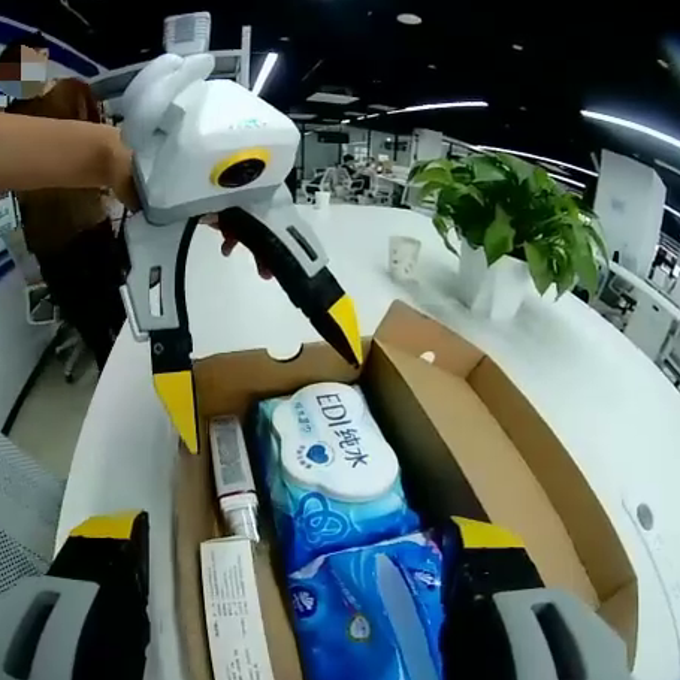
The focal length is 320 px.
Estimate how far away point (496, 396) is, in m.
0.287
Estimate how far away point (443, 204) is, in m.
0.435
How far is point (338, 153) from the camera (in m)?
5.025
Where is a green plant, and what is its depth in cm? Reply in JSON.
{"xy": [504, 205], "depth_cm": 35.5}
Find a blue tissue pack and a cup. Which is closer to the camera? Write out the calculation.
Blue tissue pack: at (328, 465), depth ~ 19.1 cm
Cup: at (404, 248), depth ~ 58.0 cm
Depths: 19.1 < 58.0
Closer to the camera: blue tissue pack
